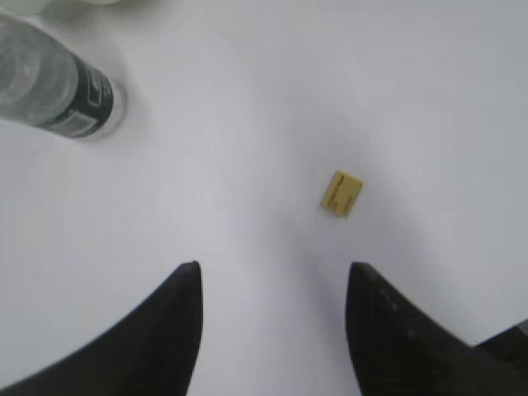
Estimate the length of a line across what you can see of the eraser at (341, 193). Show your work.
Real size ≈ 2.3 cm
Opposite edges: (328, 187), (355, 201)
Apparent size = √((355 - 328)² + (201 - 187)²) = 30 px
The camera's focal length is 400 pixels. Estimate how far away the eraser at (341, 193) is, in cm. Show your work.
Depth = focal length · real size / apparent size = 400 · 2.3 / 30 = 30.7 cm
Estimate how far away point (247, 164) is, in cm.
32.3
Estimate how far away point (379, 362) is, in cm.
9.1
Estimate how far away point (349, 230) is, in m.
0.318
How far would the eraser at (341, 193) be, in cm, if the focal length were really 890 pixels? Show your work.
Depth = focal length · real size / apparent size = 890 · 2.3 / 30 = 68.2 cm
